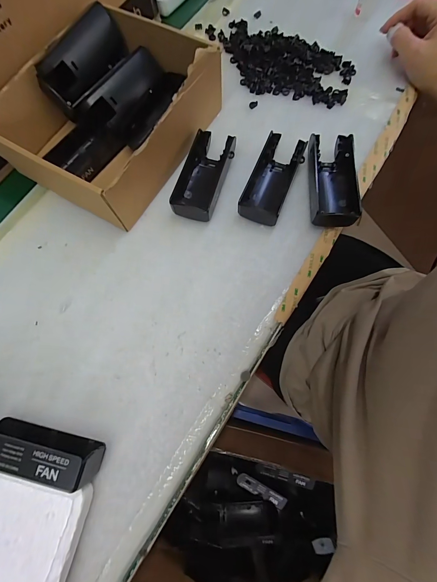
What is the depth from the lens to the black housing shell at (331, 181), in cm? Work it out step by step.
Edge pixels: (340, 135), (344, 227)
True size across the view ≈ 10.1 cm
Size in pixels = √((344 − 340)² + (227 − 135)²) = 92 px
Focal length ≈ 280 px
Distance = focal length × true size ÷ size in pixels = 280 × 10.1 ÷ 92 = 30.7 cm
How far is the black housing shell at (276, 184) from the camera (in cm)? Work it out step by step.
Edge pixels: (300, 139), (262, 225)
True size across the view ≈ 10.4 cm
Size in pixels = √((300 − 262)² + (225 − 139)²) = 94 px
Distance = focal length × true size ÷ size in pixels = 280 × 10.4 ÷ 94 = 31.0 cm
